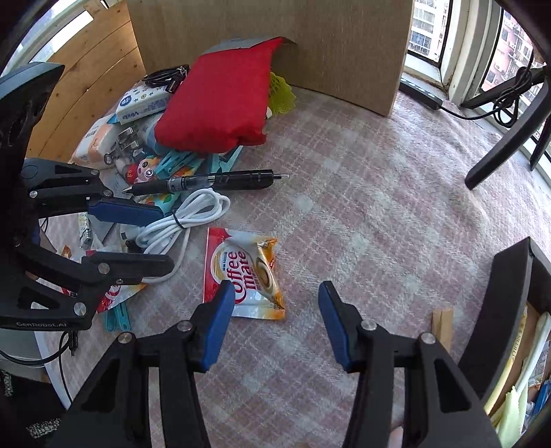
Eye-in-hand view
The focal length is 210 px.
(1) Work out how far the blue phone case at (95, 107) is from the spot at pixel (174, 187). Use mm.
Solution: No blue phone case in this image.
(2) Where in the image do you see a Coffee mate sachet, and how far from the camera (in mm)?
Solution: (246, 272), 140 mm
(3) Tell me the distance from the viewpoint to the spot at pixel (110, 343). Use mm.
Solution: 138
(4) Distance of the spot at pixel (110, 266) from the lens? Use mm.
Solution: 89
